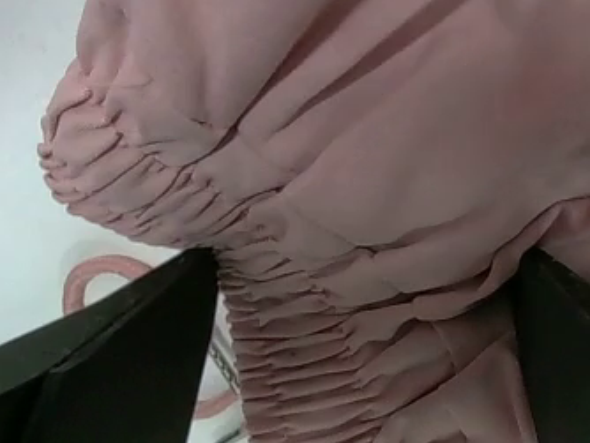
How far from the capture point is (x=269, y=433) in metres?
0.15

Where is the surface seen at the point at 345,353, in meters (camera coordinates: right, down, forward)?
(0.011, 0.027, 0.145)

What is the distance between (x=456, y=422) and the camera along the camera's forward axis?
0.462 ft

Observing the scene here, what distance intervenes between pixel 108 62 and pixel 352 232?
0.05 m

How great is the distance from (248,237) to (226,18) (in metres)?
0.04

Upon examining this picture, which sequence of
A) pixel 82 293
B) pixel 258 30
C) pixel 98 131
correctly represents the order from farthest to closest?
pixel 82 293
pixel 98 131
pixel 258 30

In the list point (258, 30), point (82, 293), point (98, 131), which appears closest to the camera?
point (258, 30)

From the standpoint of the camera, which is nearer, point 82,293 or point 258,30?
point 258,30

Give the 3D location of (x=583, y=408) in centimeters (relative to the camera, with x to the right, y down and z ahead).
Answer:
(4.0, 2.6, 9.2)

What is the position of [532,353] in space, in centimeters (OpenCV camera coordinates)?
(4.3, 2.4, 12.3)

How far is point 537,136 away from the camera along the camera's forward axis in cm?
11.4

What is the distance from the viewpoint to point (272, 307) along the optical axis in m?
0.15

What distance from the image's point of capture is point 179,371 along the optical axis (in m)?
0.13

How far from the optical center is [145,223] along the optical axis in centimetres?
14.1

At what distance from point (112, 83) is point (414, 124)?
5.5 centimetres

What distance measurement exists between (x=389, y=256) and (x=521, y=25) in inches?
1.90

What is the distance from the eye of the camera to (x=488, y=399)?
137mm

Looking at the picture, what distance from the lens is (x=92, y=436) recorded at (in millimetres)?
94

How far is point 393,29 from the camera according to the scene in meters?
0.11

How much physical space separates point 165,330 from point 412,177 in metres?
0.05

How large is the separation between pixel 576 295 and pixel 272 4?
0.07 meters

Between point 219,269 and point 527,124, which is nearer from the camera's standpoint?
point 527,124
